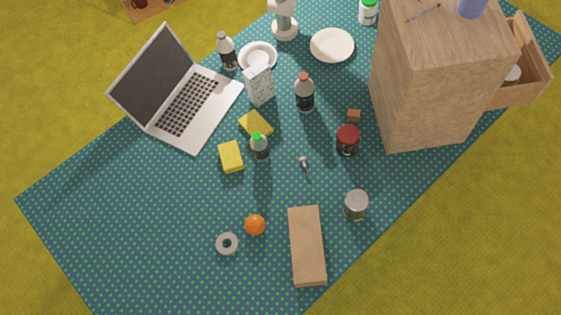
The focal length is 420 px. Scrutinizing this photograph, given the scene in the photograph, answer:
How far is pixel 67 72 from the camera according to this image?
8.236 ft

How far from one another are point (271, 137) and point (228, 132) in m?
0.157

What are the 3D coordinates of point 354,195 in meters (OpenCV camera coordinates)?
(0.225, 0.114, 1.252)

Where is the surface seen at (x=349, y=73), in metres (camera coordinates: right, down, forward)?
(0.260, -0.317, 1.577)

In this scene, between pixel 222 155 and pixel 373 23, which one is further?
pixel 373 23

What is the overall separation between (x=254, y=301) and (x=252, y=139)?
1.655 feet

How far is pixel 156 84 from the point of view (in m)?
1.526

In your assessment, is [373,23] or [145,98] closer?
[145,98]

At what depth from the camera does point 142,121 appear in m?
1.516

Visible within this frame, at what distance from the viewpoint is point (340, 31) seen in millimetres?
1641

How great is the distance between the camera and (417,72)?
39.79 inches

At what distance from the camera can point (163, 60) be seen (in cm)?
152.2

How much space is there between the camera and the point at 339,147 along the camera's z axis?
1.383 m

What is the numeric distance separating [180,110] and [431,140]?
891 mm

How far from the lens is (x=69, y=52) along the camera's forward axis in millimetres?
2575

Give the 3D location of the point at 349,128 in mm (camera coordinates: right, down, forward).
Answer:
(226, -95, 1363)

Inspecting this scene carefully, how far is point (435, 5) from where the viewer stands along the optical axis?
107.3cm

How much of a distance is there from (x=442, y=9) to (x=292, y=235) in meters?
0.750

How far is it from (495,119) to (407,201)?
17.67 inches

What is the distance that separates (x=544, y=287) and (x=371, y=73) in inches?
48.48
